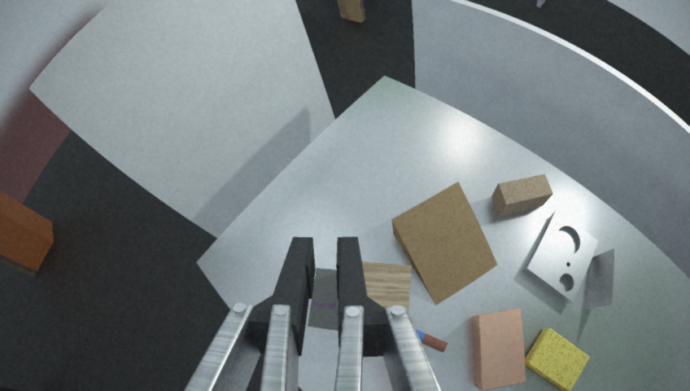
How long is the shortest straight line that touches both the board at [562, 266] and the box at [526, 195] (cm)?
2.0 cm
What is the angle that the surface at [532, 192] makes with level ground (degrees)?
0°
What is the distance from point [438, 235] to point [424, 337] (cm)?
13.6 cm
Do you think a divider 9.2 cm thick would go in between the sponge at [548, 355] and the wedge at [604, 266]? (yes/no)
No
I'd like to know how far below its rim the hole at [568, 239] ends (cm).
1.1 cm
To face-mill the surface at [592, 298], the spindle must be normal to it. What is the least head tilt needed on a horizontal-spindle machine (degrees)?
11°
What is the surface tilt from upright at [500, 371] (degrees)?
90°
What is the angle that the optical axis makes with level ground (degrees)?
60°
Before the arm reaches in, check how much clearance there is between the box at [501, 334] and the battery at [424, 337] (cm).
3.5 cm
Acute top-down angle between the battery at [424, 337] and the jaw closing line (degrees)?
30°
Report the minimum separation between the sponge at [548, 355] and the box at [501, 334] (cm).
1.1 cm
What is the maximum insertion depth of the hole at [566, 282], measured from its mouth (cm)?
1.4 cm
